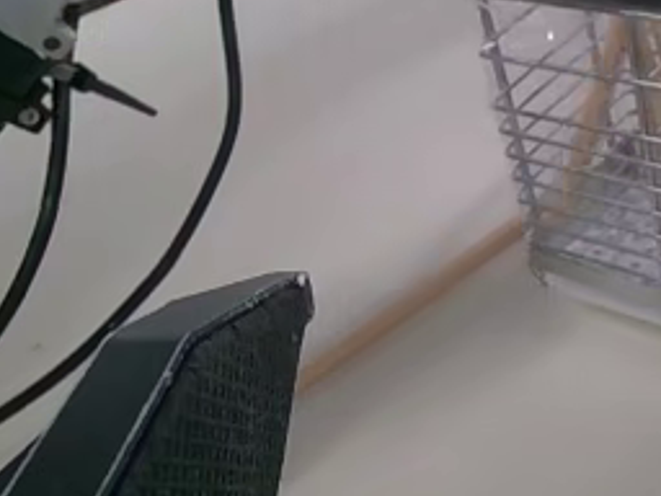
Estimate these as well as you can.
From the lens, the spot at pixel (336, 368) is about 39.2 cm away.
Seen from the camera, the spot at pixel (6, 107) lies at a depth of 30.3 cm.
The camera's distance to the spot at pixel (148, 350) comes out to 8.1 cm.
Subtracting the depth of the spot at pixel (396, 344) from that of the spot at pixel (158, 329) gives -30.7 cm.
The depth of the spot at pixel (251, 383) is 8.9 cm.
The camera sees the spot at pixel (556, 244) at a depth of 38.3 cm.
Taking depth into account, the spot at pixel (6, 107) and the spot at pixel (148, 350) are 24.0 cm apart.
